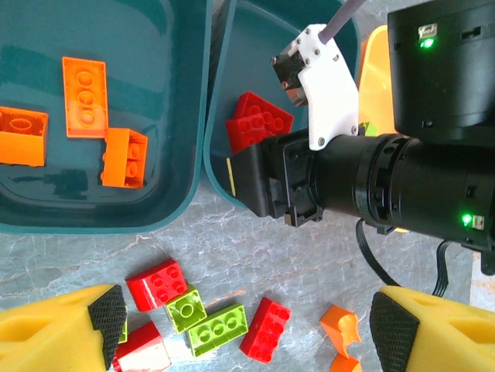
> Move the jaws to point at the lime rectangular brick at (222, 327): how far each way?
1.0 inches to the left, then 7.9 inches down.
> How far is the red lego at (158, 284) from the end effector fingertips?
8.2 inches.
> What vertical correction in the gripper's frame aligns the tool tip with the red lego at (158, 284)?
5.1 inches down.
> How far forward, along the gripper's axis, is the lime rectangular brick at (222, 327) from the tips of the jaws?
6.1 inches.
